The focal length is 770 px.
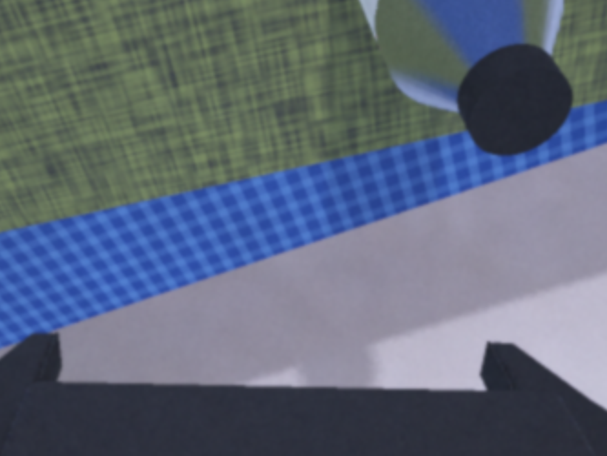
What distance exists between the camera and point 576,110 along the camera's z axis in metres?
0.443

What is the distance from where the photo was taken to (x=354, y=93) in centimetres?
41.2

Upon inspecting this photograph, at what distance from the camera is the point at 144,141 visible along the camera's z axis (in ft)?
1.347

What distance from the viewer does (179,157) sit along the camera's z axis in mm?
421

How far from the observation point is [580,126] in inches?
17.77

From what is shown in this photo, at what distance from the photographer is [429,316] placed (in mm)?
833

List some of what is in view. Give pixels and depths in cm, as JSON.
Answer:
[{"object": "bottle", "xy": [456, 2], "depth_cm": 24.7}]

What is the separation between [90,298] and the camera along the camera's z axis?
484 mm

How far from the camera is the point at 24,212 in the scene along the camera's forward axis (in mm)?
429
